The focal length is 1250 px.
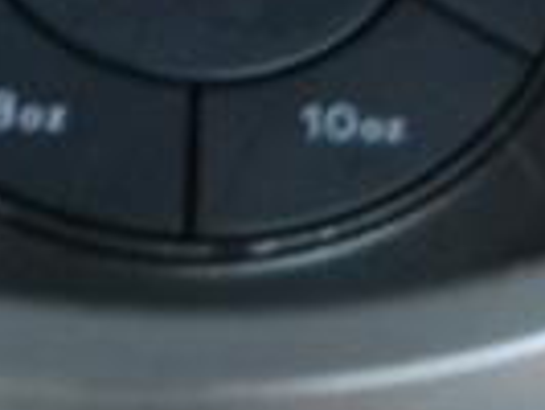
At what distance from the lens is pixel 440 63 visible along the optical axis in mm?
104

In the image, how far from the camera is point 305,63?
104mm

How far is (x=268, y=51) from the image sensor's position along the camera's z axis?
104mm

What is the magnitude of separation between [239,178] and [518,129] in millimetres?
23

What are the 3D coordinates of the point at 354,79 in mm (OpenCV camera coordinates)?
(7, -10, 103)

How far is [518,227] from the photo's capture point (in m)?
0.100

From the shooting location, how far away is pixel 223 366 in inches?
2.41

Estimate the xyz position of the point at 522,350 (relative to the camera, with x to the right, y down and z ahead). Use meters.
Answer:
(0.013, 0.007, 0.063)

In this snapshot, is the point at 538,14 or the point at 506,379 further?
the point at 538,14

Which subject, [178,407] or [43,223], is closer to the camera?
[178,407]

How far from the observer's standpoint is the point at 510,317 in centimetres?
6.3

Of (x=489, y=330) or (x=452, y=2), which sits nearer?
(x=489, y=330)

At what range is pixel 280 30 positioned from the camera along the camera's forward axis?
0.342 feet

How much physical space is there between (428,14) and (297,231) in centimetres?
2.2

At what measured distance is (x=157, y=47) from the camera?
0.339ft

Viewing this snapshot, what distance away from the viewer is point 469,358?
6.3 centimetres

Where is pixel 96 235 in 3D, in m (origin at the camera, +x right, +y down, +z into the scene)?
(-0.014, 0.002, 0.098)
